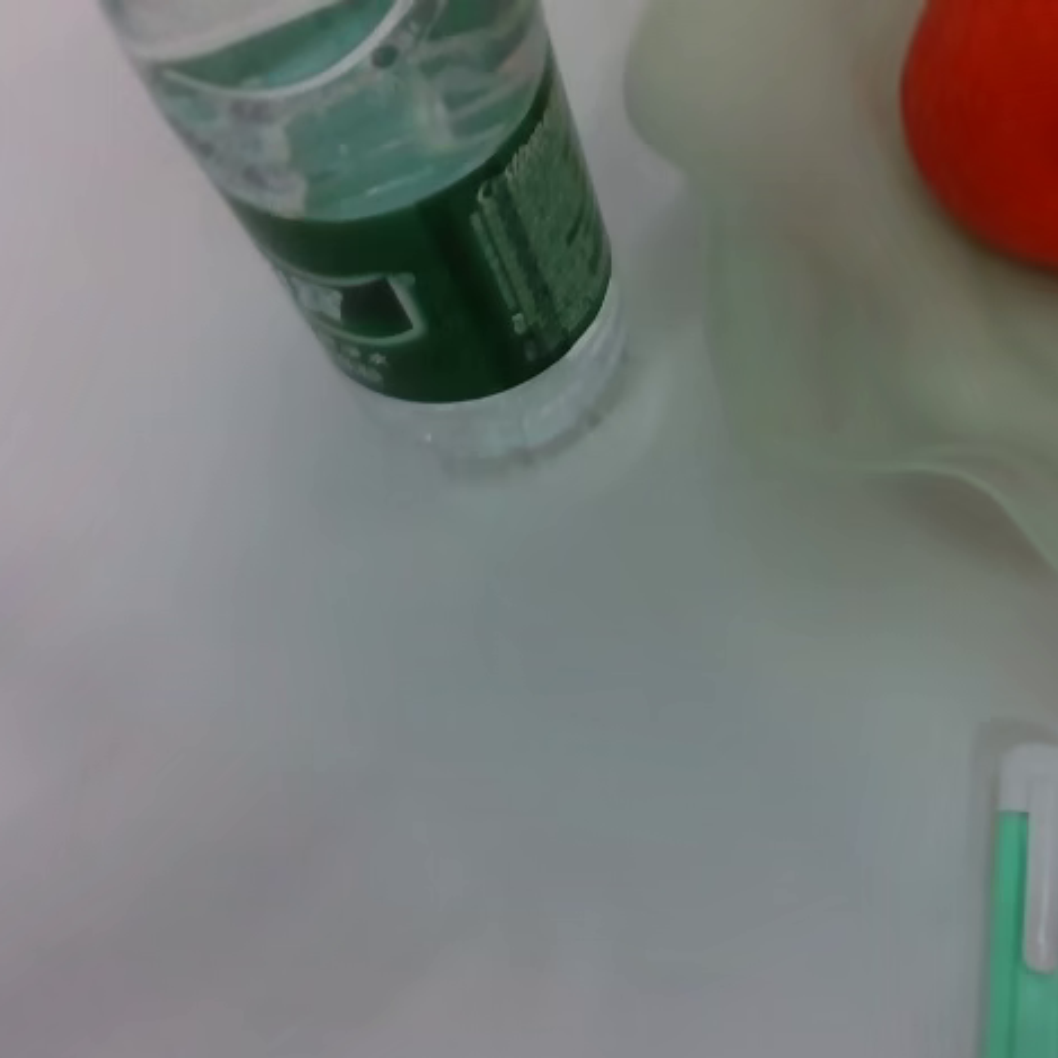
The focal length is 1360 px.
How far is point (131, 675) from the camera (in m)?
0.267
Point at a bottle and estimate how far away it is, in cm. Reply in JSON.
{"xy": [389, 140], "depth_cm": 19.8}
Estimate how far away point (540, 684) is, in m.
0.257
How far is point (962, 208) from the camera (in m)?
0.271
